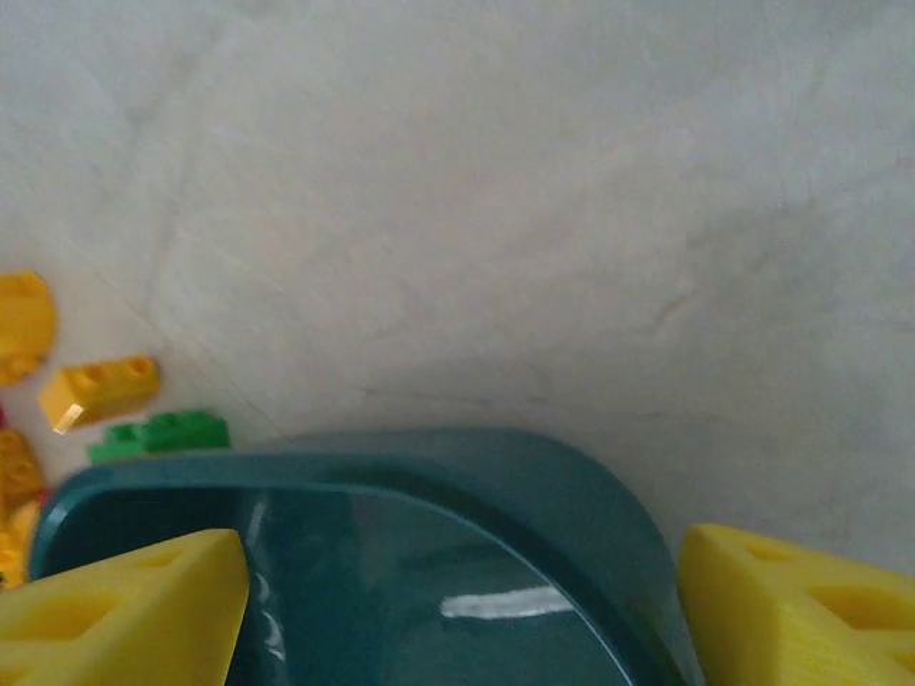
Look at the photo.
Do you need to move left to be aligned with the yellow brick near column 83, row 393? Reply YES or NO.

YES

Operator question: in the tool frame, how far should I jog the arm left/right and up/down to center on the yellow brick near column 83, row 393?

0.125m left / 0.025m down

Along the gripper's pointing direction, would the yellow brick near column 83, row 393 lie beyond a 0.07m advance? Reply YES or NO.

YES

